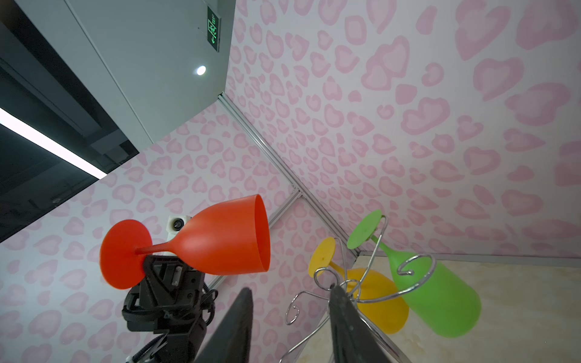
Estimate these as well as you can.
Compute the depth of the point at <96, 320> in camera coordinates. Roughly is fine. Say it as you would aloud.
sixty-four centimetres
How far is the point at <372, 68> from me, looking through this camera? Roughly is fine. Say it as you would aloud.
forty-six centimetres
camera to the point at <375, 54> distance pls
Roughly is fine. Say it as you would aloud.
forty-four centimetres
